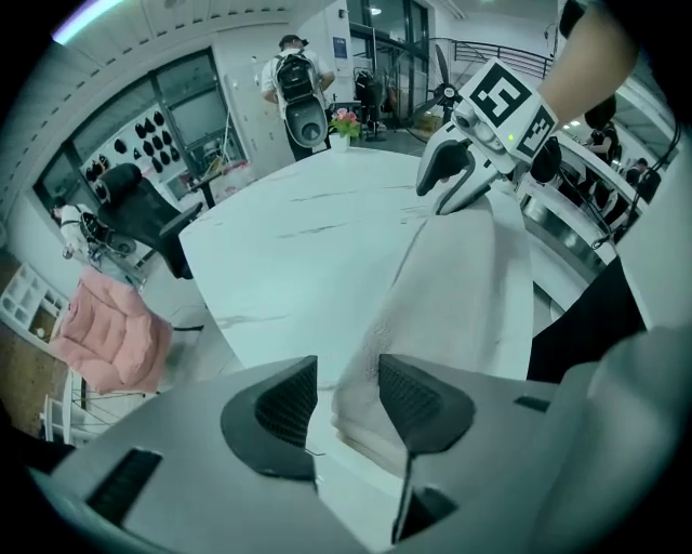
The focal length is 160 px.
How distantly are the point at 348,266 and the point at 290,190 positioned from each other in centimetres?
28.7

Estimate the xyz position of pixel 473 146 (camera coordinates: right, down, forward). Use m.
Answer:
(0.156, -0.161, 0.139)

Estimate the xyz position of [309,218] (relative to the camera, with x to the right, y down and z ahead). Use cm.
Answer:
(-6.5, -10.3, 27.3)

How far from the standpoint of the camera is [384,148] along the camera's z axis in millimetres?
2333

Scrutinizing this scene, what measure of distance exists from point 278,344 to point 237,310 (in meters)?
0.076

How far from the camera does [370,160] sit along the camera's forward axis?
0.455 m

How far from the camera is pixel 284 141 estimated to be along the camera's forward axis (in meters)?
1.997

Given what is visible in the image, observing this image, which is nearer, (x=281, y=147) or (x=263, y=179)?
(x=263, y=179)

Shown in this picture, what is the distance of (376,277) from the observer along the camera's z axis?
0.183 metres

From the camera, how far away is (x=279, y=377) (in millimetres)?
78

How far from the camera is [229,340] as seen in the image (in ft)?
0.502

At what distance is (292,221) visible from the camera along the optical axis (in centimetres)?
27.3

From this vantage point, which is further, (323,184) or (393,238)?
(323,184)

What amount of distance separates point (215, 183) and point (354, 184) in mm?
2735

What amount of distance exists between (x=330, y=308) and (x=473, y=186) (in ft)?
0.730

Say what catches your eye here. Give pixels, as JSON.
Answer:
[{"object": "towel", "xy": [455, 282]}]

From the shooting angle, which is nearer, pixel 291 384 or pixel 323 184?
pixel 291 384

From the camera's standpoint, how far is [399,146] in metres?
2.447
